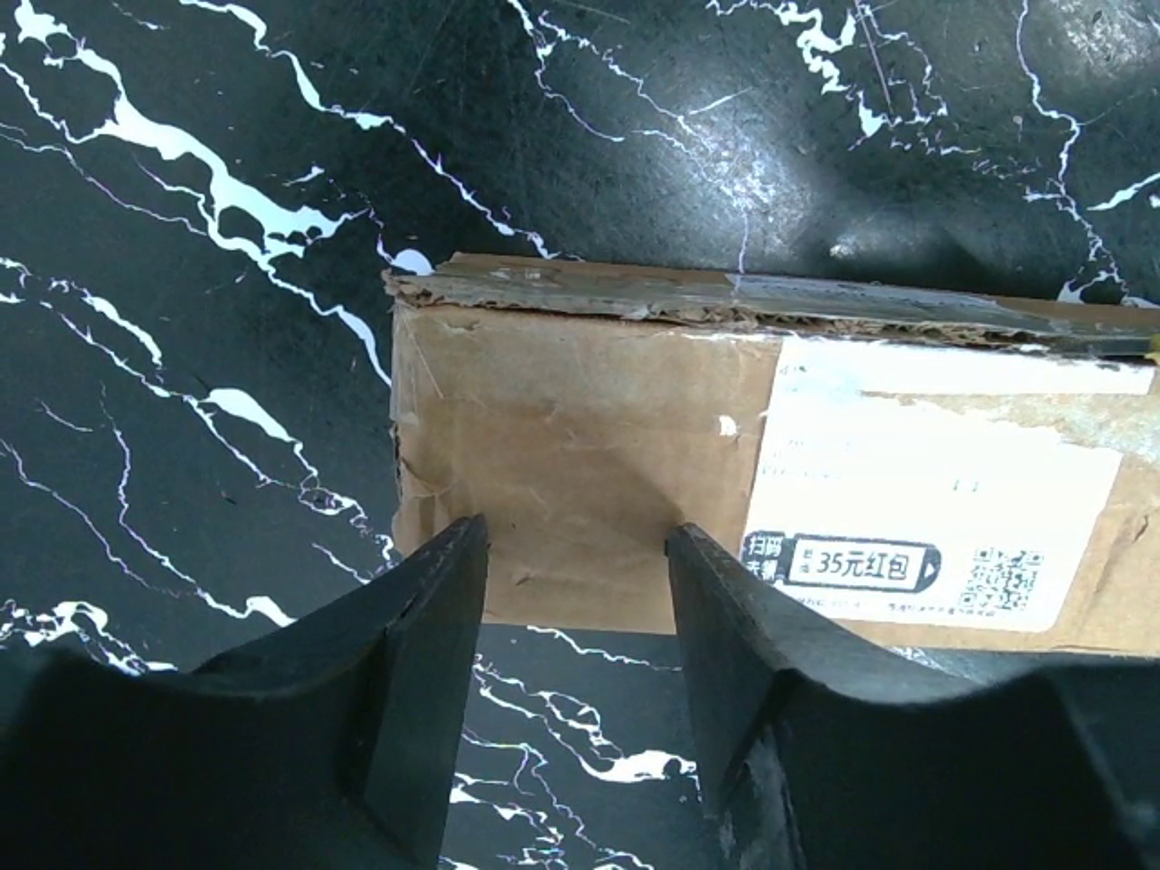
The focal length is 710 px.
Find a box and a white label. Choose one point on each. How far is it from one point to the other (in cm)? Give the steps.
Box: at (925, 461), depth ≈ 14.5 cm
White label: at (899, 512), depth ≈ 14.9 cm
Difference in the image plane ≈ 1.1 cm
Depth difference = 14.9 − 14.5 = 0.4 cm
Distance = √(difference in the image plane² + depth difference²) = √(1.1² + 0.4²) = 1.2 cm
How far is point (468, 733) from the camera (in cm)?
26.1
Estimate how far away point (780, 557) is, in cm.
15.3
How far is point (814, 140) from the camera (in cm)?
19.0
